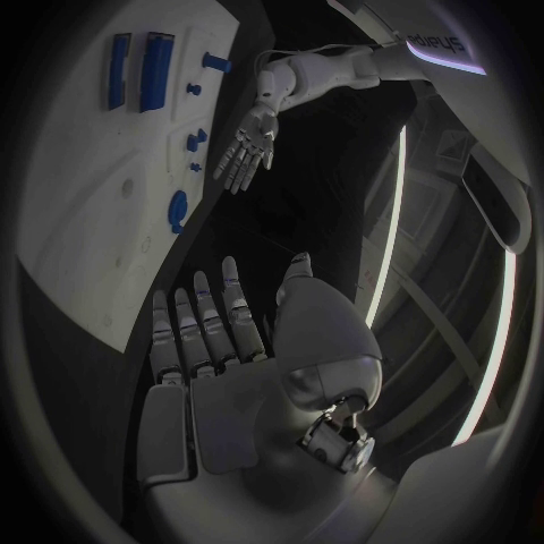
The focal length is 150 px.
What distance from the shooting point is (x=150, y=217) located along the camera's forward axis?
0.652 feet

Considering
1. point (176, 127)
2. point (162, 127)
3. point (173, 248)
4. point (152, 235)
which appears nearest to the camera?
point (162, 127)

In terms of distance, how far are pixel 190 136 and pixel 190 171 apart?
87mm

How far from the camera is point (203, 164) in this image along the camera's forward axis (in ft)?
1.127

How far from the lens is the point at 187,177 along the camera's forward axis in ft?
0.939

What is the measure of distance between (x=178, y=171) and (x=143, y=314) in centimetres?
25.6

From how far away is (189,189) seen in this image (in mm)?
324

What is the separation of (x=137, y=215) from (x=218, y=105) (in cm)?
28.0

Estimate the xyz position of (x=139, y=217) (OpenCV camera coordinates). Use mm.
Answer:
(-189, -64, 170)

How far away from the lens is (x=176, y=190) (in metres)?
0.261

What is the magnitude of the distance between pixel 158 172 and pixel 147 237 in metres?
0.091

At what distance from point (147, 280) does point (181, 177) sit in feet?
0.606

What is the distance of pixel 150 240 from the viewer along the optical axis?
0.223m

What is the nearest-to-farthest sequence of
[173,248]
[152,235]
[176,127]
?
1. [176,127]
2. [152,235]
3. [173,248]

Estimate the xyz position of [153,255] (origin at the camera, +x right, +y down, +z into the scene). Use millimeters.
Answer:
(-230, -26, 252)

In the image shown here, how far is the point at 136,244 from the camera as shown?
0.598 ft

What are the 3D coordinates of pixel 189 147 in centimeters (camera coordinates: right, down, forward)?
(-14.5, -18.3, 22.2)

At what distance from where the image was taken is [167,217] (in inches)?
10.26

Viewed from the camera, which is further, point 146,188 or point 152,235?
point 152,235

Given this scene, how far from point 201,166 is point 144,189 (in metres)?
0.212

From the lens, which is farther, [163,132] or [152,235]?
[152,235]

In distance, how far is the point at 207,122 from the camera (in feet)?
0.844
